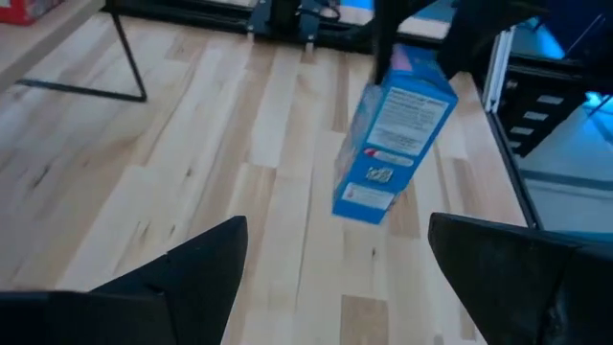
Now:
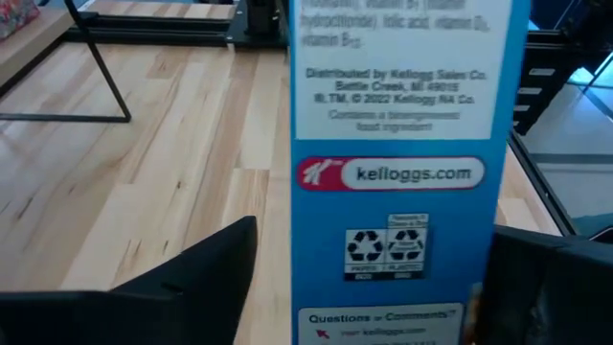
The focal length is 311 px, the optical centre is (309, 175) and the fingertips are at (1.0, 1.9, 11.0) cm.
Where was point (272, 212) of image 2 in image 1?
[274, 210]
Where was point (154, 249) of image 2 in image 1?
[162, 233]
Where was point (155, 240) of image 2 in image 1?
[163, 223]
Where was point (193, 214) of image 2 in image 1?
[201, 203]
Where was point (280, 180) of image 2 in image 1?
[285, 180]
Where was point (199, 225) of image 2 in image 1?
[204, 215]
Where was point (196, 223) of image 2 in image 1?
[202, 213]
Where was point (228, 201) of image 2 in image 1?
[234, 195]
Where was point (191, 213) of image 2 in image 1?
[198, 202]
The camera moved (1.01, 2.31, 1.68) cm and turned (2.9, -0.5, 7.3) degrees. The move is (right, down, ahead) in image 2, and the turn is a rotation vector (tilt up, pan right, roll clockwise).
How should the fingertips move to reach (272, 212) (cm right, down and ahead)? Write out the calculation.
Match in image 1: (274, 210)
Lens distortion: small
Corrected for the turn = (274, 210) rotated by (-2.9, 0.5, -7.3) degrees = (282, 230)
Shift in y = 230 − 212 = 18 px
Pixels from centre = 230 − 175 = 55 px
Depth = (focal length × move down − pixels from centre × move ahead) / shift = (311 × 2.31 − 55 × 1.68) / 18 = (718.41 − 92.4) / 18 = 626.01 / 18 = 34.8 cm
Right of the camera = (x − centre x) × depth / focal length = (272 − 309) × 34.8 / 311 = -4.1 cm
Down from the camera = (y − centre y) × depth / focal length = (212 − 175) × 34.8 / 311 = 4.1 cm
Offset = (right, down, depth) − fingertips = (-4.1, 4.1, 34.8) − (1.0, 1.9, 11.0) = (-5.1, 2.2, 23.8) cm
Between the fingers? no
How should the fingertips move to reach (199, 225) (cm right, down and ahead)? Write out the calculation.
Match in image 1: (204, 215)
Lens distortion: small
Corrected for the turn = (204, 215) rotated by (-2.9, 0.5, -7.3) degrees = (213, 244)
Shift in y = 244 − 225 = 19 px
Pixels from centre = 244 − 175 = 69 px
Depth = (focal length × move down − pixels from centre × move ahead) / shift = (311 × 2.31 − 69 × 1.68) / 19 = (718.41 − 115.92) / 19 = 602.49 / 19 = 31.7 cm
Right of the camera = (x − centre x) × depth / focal length = (199 − 309) × 31.7 / 311 = -11.2 cm
Down from the camera = (y − centre y) × depth / focal length = (225 − 175) × 31.7 / 311 = 5.1 cm
Offset = (right, down, depth) − fingertips = (-11.2, 5.1, 31.7) − (1.0, 1.9, 11.0) = (-12.2, 3.2, 20.7) cm
Between the fingers? no
